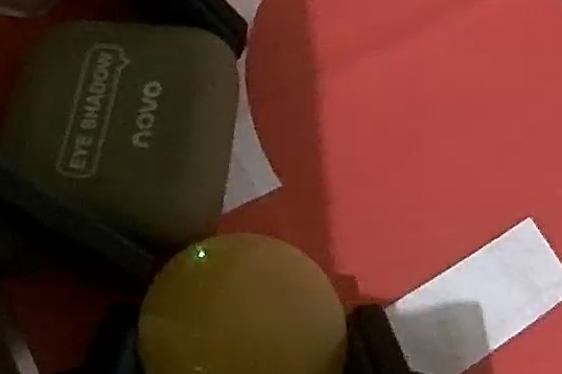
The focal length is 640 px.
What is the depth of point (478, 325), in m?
0.13
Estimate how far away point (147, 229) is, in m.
0.12
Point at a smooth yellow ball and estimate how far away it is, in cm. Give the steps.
Pixel: (240, 334)
Opposite edges: (138, 325), (345, 348)
Apparent size = √((345 - 138)² + (348 - 325)²) = 208 px
Actual size ≈ 3.7 cm
Depth = focal length · actual size / apparent size = 640 · 3.7 / 208 = 11.4 cm
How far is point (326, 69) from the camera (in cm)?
15.2
